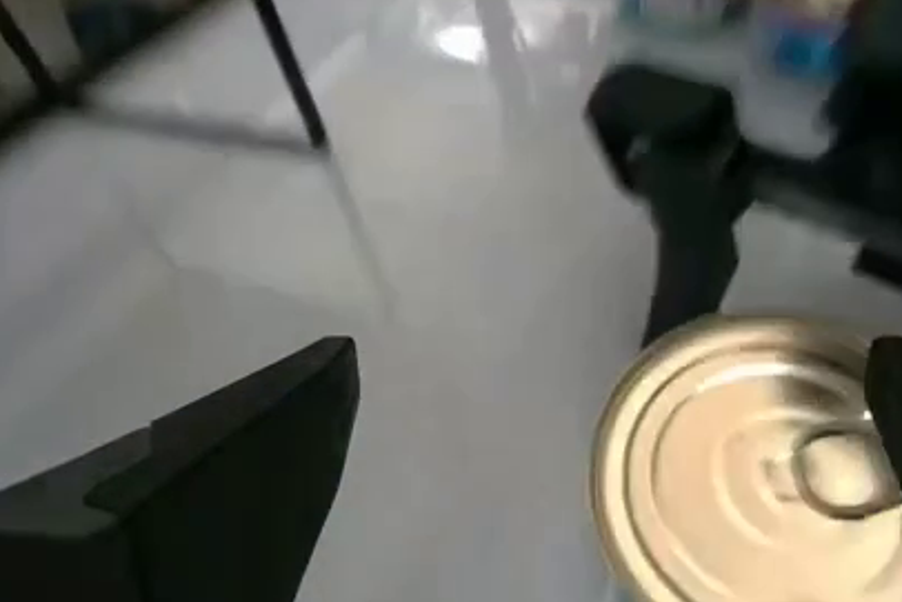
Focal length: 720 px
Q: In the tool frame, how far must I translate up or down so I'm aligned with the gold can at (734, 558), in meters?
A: You'd move 0.06 m down.
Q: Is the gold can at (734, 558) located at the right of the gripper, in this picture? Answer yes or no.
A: yes
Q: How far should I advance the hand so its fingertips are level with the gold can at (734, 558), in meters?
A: Still 0.02 m.
